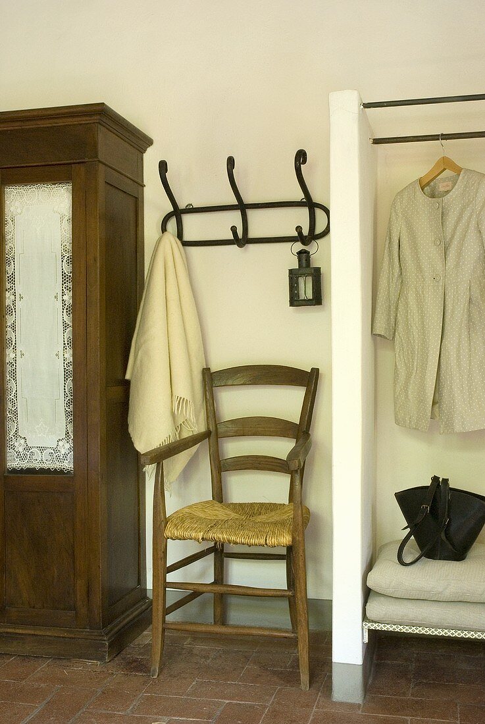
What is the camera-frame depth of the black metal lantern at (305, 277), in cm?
297.5
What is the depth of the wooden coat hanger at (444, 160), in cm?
273.8
